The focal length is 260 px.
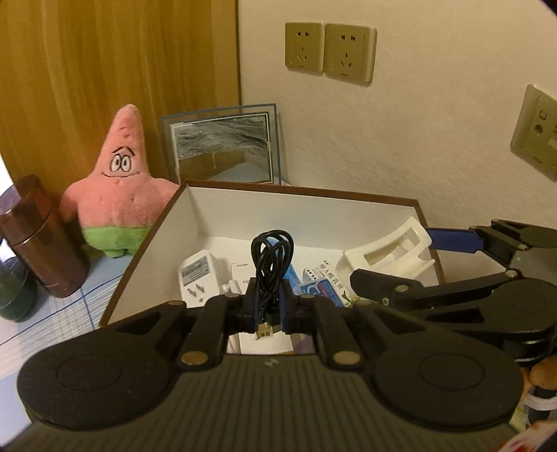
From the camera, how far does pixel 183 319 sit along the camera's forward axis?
0.286 ft

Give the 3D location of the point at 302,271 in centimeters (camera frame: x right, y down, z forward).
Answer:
(4.7, 7.6, 38.6)

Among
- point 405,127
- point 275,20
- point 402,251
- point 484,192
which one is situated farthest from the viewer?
point 275,20

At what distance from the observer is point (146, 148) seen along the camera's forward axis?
0.440 meters

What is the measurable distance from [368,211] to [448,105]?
0.187m

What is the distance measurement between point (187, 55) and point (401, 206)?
1.481 feet

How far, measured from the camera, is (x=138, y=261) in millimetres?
263

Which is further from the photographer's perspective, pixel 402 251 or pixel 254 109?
pixel 254 109

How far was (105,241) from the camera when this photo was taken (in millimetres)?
350

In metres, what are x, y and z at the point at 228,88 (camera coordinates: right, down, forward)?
(-0.092, -0.284, 0.503)

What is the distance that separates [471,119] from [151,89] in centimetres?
50.0

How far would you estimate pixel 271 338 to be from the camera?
0.271 metres

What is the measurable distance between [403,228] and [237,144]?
1.173 feet

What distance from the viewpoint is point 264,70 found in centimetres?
45.2

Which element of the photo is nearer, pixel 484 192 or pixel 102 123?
pixel 484 192

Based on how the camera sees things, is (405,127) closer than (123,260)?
Yes

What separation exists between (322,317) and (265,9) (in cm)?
51.1

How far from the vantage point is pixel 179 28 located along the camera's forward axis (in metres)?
0.354

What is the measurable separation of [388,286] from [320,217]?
24.3cm

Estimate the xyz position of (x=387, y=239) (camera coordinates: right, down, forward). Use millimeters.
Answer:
(89, 14, 186)

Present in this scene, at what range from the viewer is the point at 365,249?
177mm

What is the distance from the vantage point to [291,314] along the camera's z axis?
101 mm

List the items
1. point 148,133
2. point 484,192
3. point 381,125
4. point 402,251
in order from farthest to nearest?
point 148,133, point 381,125, point 484,192, point 402,251
